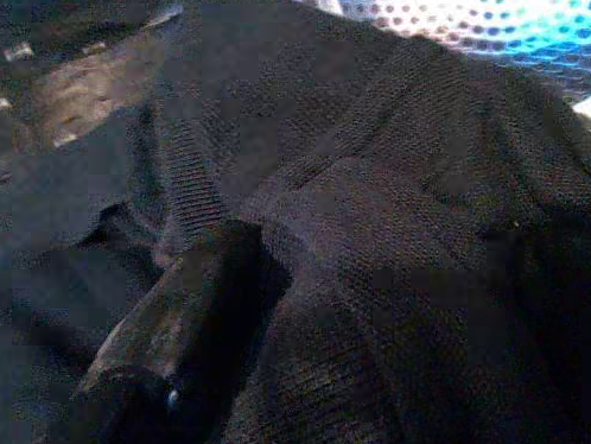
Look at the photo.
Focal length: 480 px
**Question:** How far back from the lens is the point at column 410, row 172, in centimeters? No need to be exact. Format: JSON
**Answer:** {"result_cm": 10}

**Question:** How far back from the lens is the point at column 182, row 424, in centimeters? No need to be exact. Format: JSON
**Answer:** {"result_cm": 6}

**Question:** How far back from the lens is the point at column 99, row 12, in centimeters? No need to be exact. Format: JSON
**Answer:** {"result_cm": 32}

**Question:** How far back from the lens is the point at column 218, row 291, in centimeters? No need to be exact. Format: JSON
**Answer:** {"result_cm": 7}

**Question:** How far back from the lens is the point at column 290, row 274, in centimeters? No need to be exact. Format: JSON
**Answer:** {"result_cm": 8}

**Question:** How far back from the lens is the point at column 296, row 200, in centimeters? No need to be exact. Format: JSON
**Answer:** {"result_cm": 9}

